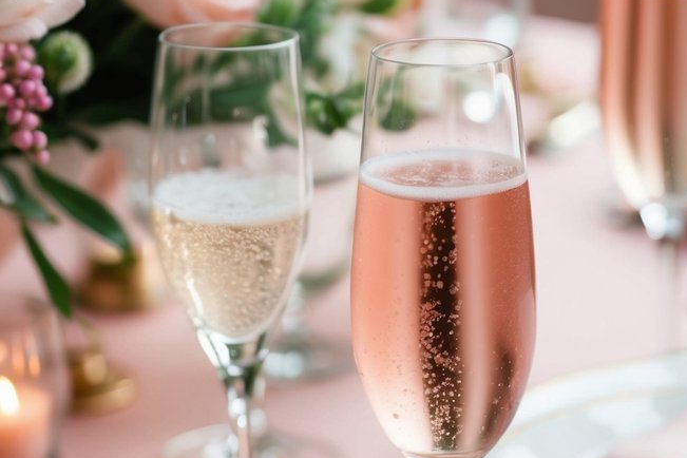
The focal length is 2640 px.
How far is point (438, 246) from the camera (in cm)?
81.9
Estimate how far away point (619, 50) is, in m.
1.081
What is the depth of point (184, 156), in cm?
90.1
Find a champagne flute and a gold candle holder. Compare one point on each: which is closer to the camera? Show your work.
Champagne flute: at (444, 331), depth ~ 81.6 cm
Gold candle holder: at (96, 377), depth ~ 106.4 cm
Comparison: 81.6 < 106.4
Closer: champagne flute
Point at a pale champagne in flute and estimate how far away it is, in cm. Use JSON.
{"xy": [232, 265], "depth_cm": 89.1}
